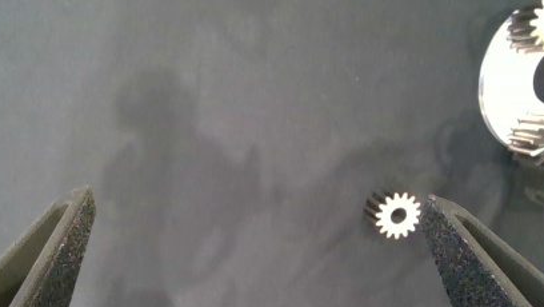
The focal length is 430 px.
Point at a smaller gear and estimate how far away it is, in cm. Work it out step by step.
Position in the image: (392, 210)
Endpoints: (393, 194), (393, 238)
Apparent size = 238 - 194 = 44 px
True size: about 3.9 cm
Distance = focal length * true size / apparent size = 430 * 3.9 / 44 = 38.1 cm
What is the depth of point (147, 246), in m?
0.388
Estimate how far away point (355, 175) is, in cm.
38.9
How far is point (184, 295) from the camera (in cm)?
40.6
